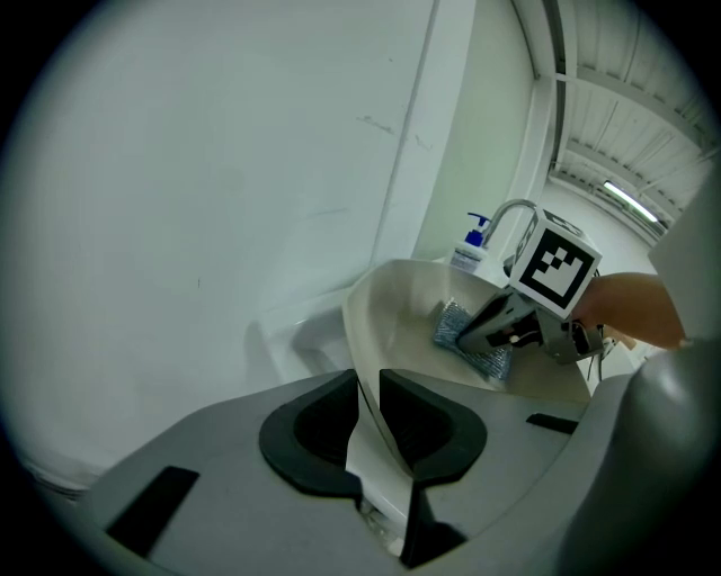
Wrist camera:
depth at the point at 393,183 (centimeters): 18
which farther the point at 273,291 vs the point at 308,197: point at 273,291
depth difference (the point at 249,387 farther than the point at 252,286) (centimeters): 5
